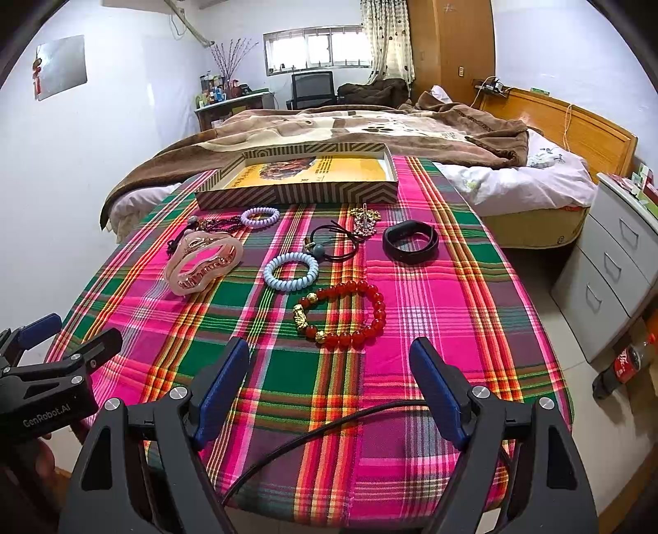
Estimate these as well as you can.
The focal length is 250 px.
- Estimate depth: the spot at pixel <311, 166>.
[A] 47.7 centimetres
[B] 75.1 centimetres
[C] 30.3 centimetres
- [A] 47.7 centimetres
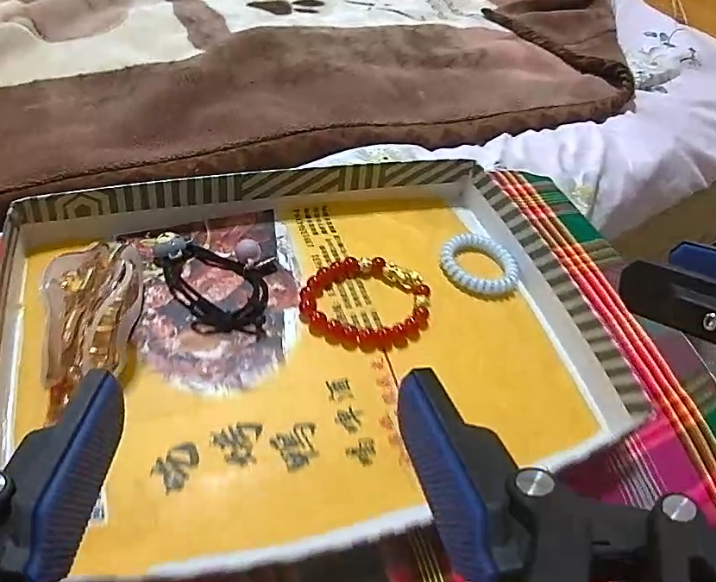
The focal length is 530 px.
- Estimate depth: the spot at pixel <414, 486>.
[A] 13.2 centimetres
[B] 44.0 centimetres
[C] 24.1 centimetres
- [C] 24.1 centimetres
